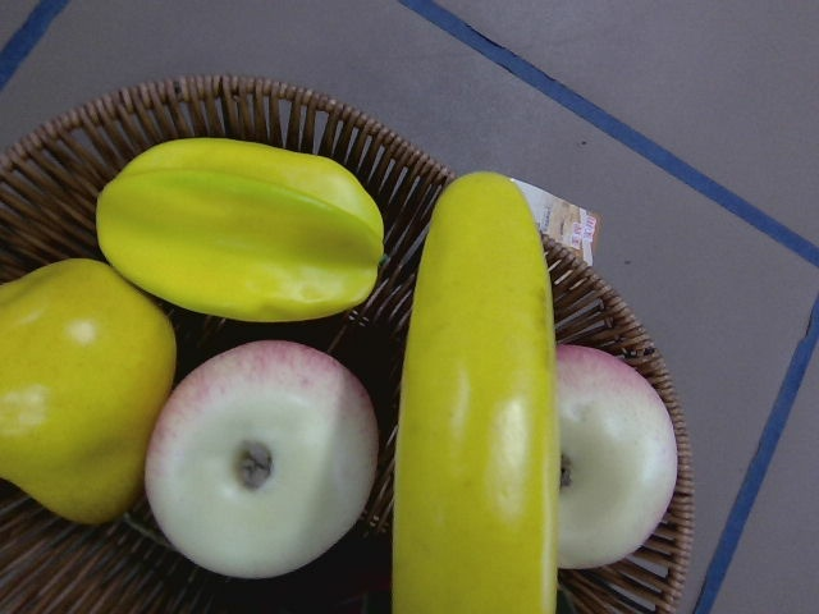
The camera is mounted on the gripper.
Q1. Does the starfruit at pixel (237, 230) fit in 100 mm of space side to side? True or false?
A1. True

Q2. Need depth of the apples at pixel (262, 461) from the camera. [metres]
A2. It's about 0.185 m away.

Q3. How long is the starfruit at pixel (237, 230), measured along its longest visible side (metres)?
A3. close to 0.103 m

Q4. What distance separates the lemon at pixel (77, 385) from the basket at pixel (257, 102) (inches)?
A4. Approximately 4.9 in.

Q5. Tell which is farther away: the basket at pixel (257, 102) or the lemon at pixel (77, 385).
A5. The basket is deeper.

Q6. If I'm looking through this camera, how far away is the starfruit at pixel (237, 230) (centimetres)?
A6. Looks like 20.4 cm.

